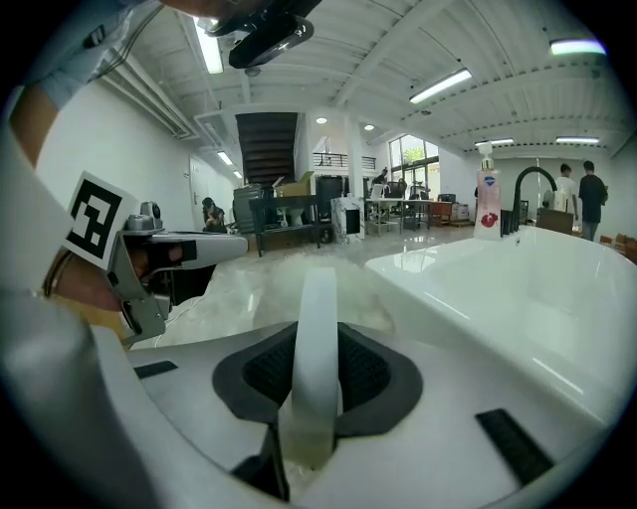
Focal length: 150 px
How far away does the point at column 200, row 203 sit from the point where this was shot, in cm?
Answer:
344.3 centimeters
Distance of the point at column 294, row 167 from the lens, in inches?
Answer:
160.0 inches
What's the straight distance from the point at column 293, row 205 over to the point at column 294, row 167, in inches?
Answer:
102.6 inches
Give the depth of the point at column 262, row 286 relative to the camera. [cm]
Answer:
131.6 centimeters
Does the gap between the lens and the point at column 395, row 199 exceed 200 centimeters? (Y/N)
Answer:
Y
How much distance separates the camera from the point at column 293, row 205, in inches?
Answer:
85.1 inches
